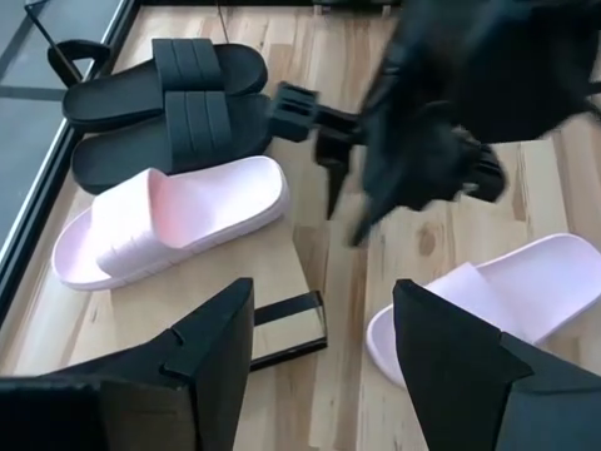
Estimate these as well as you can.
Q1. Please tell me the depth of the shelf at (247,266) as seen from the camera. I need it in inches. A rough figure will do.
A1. 17 inches

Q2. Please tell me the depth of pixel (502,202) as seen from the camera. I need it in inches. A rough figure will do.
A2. 19 inches

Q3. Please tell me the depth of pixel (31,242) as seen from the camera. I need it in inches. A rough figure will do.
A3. 20 inches

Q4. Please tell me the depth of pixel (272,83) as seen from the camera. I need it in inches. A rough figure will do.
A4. 24 inches

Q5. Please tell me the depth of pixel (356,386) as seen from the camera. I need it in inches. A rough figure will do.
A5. 16 inches

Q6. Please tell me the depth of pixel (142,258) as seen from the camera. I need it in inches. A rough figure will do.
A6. 15 inches

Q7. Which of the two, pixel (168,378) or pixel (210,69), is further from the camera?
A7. Pixel (210,69)

